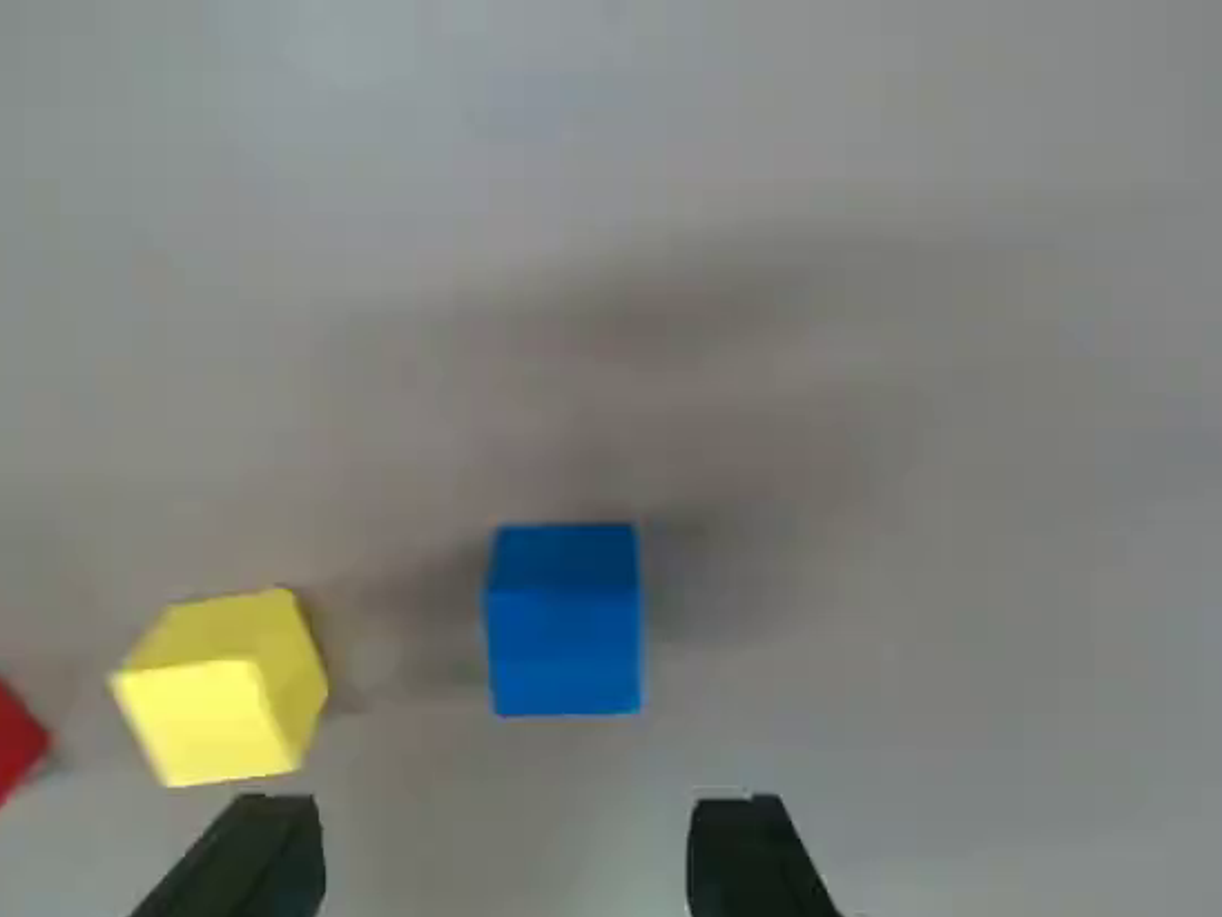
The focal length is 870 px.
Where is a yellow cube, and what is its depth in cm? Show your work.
Pixel: (219, 692)
Edge pixels: (121, 704), (324, 674)
Apparent size = √((324 − 121)² + (704 − 674)²) = 205 px
True size ≈ 7.0 cm
Distance = focal length × true size ÷ apparent size = 870 × 7.0 ÷ 205 = 29.7 cm
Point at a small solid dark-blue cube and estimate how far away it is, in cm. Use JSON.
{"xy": [563, 585], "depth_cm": 27.3}
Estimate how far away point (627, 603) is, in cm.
26.9
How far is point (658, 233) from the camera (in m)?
0.267
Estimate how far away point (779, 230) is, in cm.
26.6
